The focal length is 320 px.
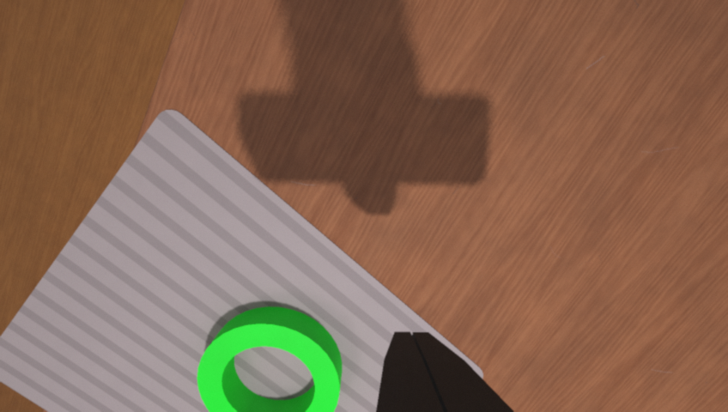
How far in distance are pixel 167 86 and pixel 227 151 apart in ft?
0.195

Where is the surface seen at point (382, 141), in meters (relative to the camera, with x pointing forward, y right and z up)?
(0.231, 0.014, 0.047)

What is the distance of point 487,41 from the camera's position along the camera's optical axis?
0.213 metres

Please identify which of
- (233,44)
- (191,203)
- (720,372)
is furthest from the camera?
(720,372)

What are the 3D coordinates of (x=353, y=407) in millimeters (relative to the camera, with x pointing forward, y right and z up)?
(288, -10, -184)

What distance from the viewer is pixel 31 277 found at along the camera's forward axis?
1.161 m

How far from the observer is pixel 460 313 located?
0.264m

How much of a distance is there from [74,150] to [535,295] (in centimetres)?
137.4

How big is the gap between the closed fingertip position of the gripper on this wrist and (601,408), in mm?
270

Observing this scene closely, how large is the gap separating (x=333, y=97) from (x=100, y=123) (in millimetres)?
1164

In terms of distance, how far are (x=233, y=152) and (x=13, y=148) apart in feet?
4.418

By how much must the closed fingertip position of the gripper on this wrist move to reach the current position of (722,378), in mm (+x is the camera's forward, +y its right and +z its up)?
(135, 290, -88)

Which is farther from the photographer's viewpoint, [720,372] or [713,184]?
[720,372]

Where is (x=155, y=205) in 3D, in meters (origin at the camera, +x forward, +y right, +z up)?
(0.245, -0.162, 0.000)

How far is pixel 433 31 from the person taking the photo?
0.212 m

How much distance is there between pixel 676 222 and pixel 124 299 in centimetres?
44.6

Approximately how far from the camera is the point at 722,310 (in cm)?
25.8

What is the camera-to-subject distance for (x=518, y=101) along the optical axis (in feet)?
0.728

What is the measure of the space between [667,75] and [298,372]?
0.362 metres

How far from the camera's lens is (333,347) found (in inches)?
10.38

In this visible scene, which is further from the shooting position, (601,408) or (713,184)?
(601,408)

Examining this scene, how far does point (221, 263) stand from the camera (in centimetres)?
25.6

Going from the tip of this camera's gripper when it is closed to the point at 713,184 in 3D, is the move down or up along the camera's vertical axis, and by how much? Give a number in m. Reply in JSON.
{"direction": "up", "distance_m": 0.078}

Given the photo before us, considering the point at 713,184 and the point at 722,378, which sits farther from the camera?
the point at 722,378

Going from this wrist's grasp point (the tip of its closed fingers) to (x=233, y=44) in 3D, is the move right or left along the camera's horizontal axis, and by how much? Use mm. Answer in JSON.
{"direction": "left", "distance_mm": 111}

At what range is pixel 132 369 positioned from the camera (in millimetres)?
284

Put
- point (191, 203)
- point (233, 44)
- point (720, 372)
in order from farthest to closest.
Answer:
point (720, 372) → point (191, 203) → point (233, 44)
